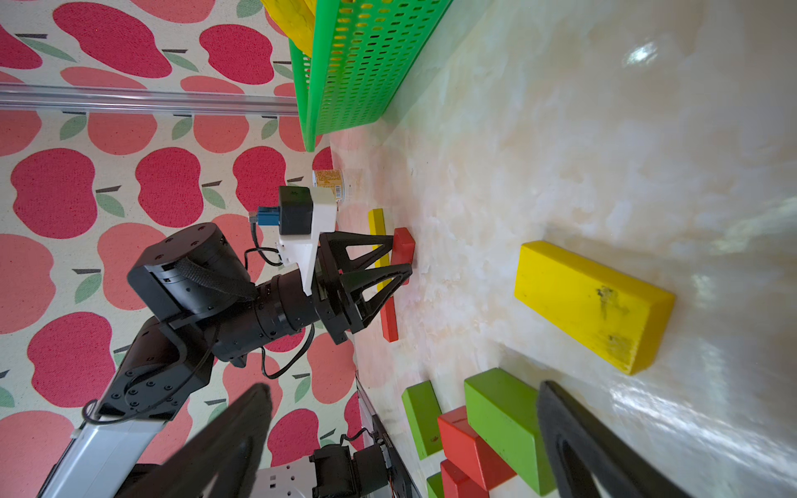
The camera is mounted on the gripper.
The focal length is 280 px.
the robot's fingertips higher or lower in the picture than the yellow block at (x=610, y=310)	lower
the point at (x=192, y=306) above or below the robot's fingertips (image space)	above
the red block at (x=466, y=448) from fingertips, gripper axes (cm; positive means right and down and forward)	4.6, 12.4, 5.3
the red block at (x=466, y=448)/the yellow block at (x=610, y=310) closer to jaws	yellow block
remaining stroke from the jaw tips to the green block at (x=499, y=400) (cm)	4.6
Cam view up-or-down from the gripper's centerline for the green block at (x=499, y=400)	down
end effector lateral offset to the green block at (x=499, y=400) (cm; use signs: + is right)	5.8
